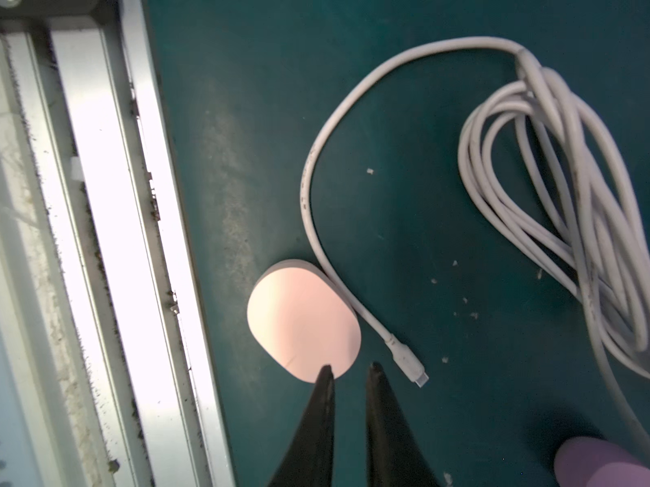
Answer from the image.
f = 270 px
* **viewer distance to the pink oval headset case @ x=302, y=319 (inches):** 5.2
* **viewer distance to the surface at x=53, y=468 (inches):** 6.1
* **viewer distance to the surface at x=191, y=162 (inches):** 5.6
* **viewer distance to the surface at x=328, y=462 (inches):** 3.5
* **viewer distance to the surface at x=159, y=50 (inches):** 5.2
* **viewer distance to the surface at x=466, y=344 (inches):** 6.7
